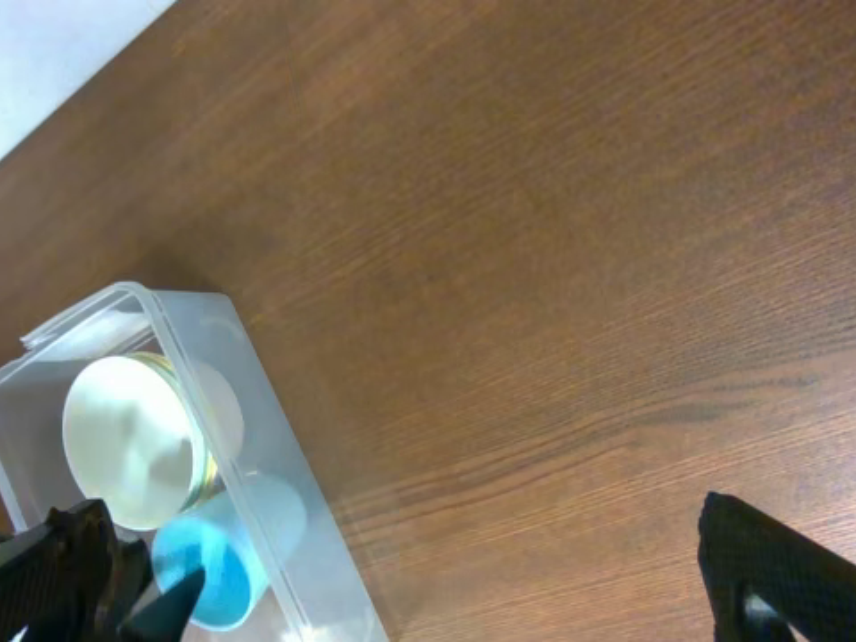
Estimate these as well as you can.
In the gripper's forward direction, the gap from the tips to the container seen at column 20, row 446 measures 26.5 centimetres.
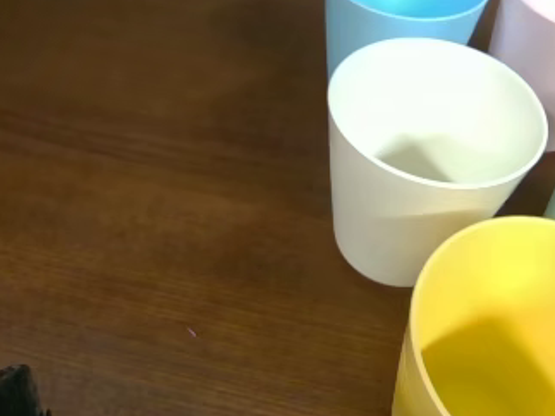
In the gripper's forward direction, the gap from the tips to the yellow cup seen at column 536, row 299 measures 7.9 centimetres.
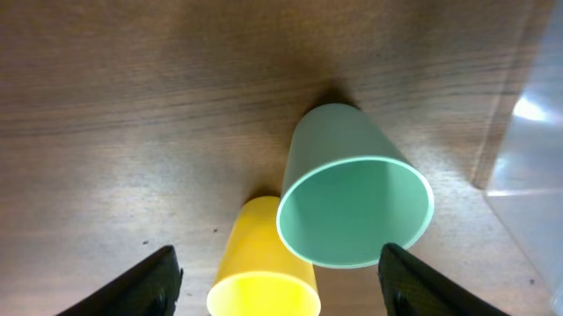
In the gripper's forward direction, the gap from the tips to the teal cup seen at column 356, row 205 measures 8.5 centimetres.
